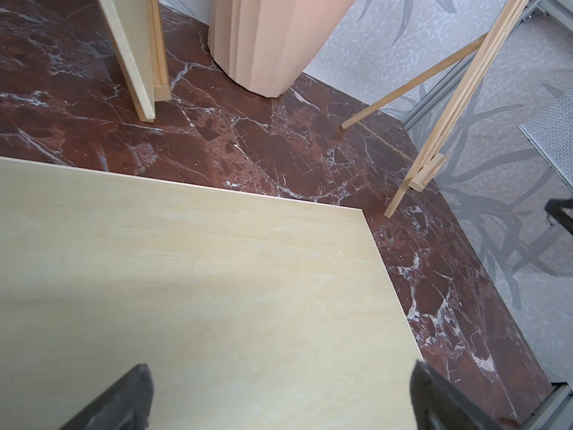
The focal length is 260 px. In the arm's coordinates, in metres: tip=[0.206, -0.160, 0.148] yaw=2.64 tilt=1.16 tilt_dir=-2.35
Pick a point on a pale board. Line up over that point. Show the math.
Pale board: pixel (82, 274)
Where the gripper would land: (183, 401)
Offset right in the picture ≈ -0.090 m
Offset up in the picture ≈ 0.075 m
Picture right, in the arm's axes = (cos(yaw), sin(yaw)) = (cos(2.64), sin(2.64)) = (-0.877, 0.481)
Picture up, in the arm's axes = (-sin(yaw), cos(yaw)) = (-0.481, -0.877)
Move = offset right * picture right + offset up * picture up = -0.090 * (-0.877, 0.481) + 0.075 * (-0.481, -0.877) = (0.043, -0.109) m
Target = tip + move = (0.206, -0.160) + (0.043, -0.109) = (0.249, -0.269) m
Length of the move = sqrt(0.043^2 + (-0.109)^2) = 0.117 m
Lined up already (within 0.02 m)? 0.117 >= 0.02, so no
